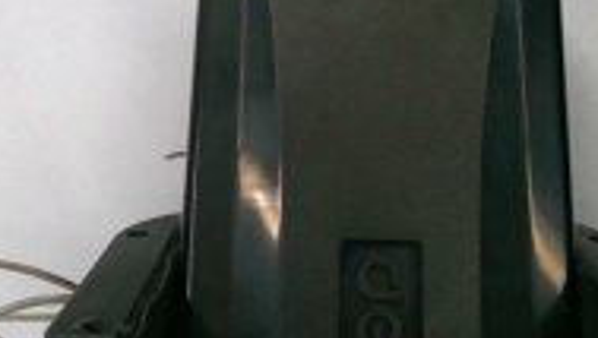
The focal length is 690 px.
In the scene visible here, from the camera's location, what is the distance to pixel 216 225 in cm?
7.6

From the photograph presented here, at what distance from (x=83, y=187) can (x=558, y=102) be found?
79 millimetres

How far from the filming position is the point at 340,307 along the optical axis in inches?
2.84

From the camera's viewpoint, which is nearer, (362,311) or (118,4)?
(362,311)

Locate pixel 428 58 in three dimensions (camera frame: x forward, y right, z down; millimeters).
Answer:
(79, 15, -12)

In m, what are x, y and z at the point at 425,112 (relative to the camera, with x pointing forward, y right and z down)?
(0.078, 0.014, -0.006)

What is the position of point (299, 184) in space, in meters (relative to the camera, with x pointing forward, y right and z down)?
(0.076, 0.000, 0.002)

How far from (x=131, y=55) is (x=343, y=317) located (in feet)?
0.249

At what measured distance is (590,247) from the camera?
3.22 inches

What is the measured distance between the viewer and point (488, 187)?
7.6 centimetres

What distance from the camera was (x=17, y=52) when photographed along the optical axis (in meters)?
0.128

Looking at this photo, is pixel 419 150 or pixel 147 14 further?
pixel 147 14

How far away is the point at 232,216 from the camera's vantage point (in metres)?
0.075

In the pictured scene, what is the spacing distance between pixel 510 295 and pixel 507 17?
3.2 centimetres

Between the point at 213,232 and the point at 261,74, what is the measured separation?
0.062 feet

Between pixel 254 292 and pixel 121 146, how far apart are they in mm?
58

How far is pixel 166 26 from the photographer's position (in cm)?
13.0

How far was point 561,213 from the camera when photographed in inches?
3.00

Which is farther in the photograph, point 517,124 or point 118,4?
point 118,4

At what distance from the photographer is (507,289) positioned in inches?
2.89
